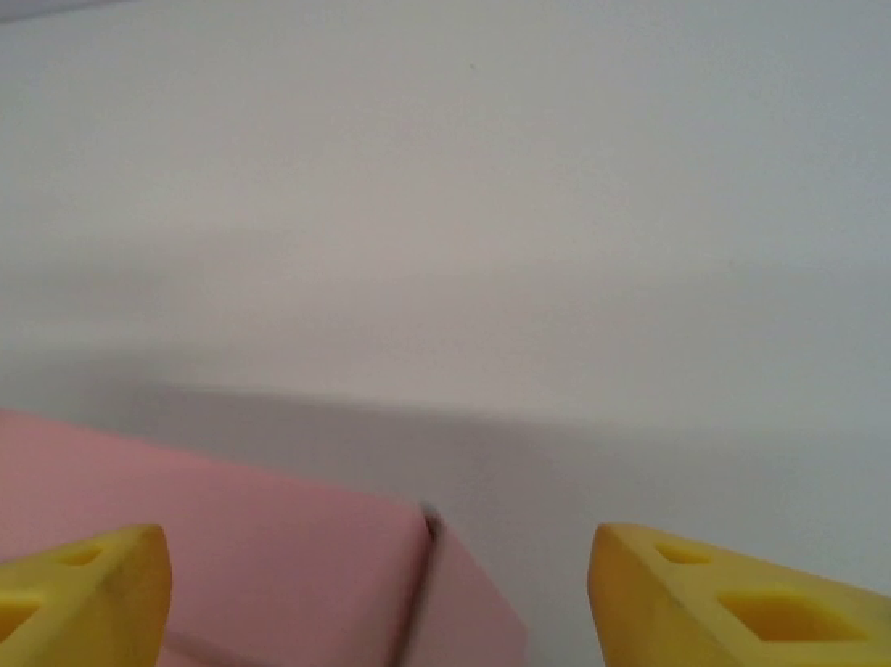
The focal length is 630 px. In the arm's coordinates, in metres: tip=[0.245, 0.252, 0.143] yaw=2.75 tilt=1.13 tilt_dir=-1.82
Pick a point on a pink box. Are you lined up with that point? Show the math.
Pink box: at (314, 589)
Where the gripper would land if lowered straight down: (497, 661)
Error right in the image ≈ -0.024 m
Error up in the image ≈ 0.003 m
Image right, in the arm's axes = (cos(yaw), sin(yaw)) = (cos(2.75), sin(2.75)) = (-0.924, 0.382)
Image up, in the arm's axes = (-sin(yaw), cos(yaw)) = (-0.382, -0.924)
Move = error right × image right + error up × image up = -0.024 × (-0.924, 0.382) + 0.003 × (-0.382, -0.924) = (0.021, -0.012) m
New position = tip + move = (0.245, 0.252) + (0.021, -0.012) = (0.266, 0.240) m
Length of the move = √(0.021² + (-0.012)²) = 0.024 m
Lined up (within 0.02 m)? 0.024 ≥ 0.02, so no
